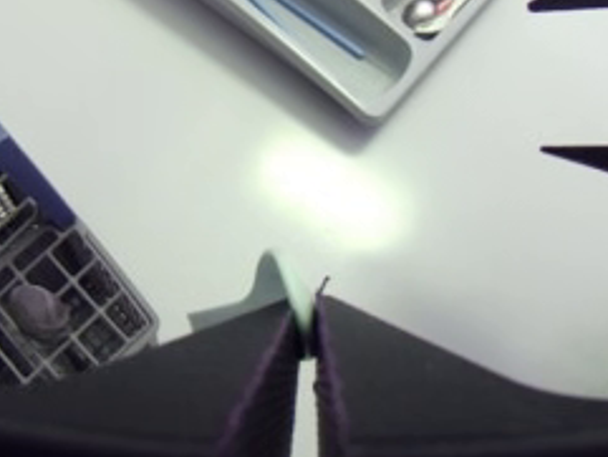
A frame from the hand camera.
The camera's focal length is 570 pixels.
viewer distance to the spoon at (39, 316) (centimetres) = 22.0
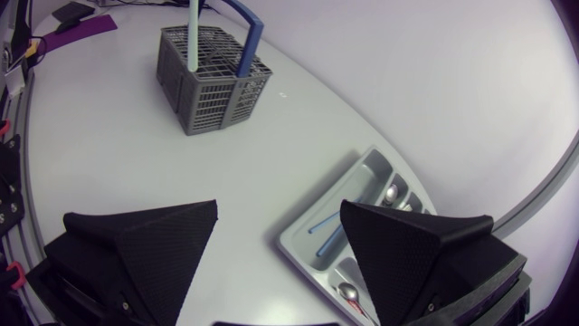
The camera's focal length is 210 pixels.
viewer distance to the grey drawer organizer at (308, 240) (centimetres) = 30.1
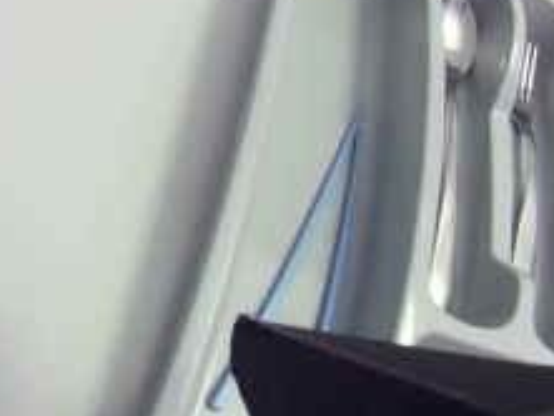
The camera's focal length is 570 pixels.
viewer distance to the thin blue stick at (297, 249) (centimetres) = 27.0
